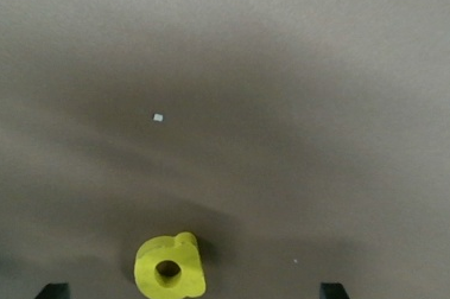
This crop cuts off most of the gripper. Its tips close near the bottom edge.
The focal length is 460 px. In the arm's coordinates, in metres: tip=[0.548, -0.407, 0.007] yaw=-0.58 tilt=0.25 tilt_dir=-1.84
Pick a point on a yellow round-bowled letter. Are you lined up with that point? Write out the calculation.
Yellow round-bowled letter: at (168, 268)
Going straight down, the gripper lands at: (195, 279)
Offset right in the image ≈ -0.010 m
Offset up in the image ≈ 0.002 m
Image right, in the arm's axes = (cos(yaw), sin(yaw)) = (cos(-0.58), sin(-0.58)) = (0.836, -0.548)
Image up, in the arm's axes = (-sin(yaw), cos(yaw)) = (0.548, 0.836)
Move = offset right · image right + offset up · image up = -0.010 · (0.836, -0.548) + 0.002 · (0.548, 0.836) = (-0.007, 0.007) m
Target = tip + move = (0.548, -0.407) + (-0.007, 0.007) = (0.541, -0.400) m
Length of the move = √((-0.007)² + 0.007²) = 0.010 m
Lined up (within 0.02 m)? 0.010 < 0.02, so yes
